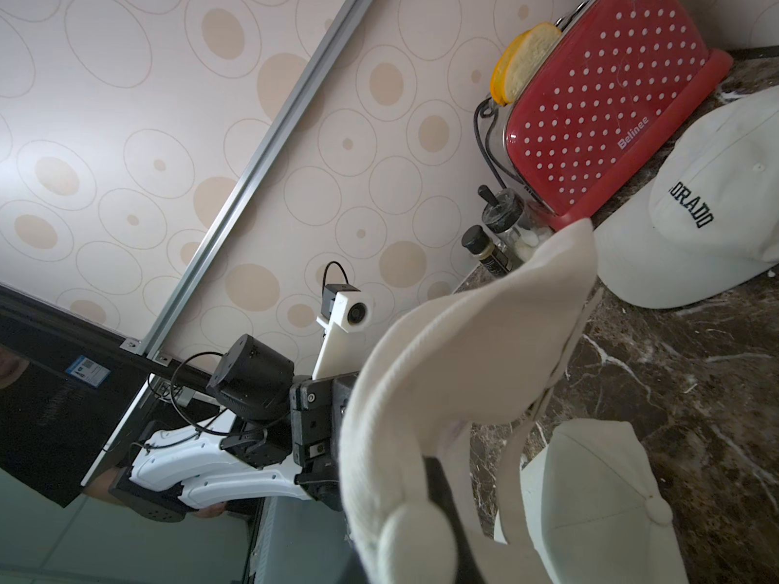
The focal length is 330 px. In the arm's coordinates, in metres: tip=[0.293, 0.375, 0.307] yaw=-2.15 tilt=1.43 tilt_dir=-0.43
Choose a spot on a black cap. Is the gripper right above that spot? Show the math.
Black cap: pixel (474, 240)
Going straight down, the gripper lands at: (411, 476)
Offset right in the picture ≈ -0.048 m (measured parallel to the ground, though from here the point appears right of the landing spot)
Offset up in the picture ≈ 0.406 m
Picture right, in the arm's axes = (cos(yaw), sin(yaw)) = (cos(-2.15), sin(-2.15)) = (-0.547, -0.837)
Picture up, in the arm's axes = (-sin(yaw), cos(yaw)) = (0.837, -0.547)
Move = offset right × picture right + offset up × picture up = -0.048 × (-0.547, -0.837) + 0.406 × (0.837, -0.547) = (0.366, -0.182) m
Target = tip + move = (0.293, 0.375) + (0.366, -0.182) = (0.659, 0.193) m
Distance to move = √(0.366² + (-0.182)²) = 0.409 m
Lined up (within 0.02 m)? 0.409 ≥ 0.02, so no
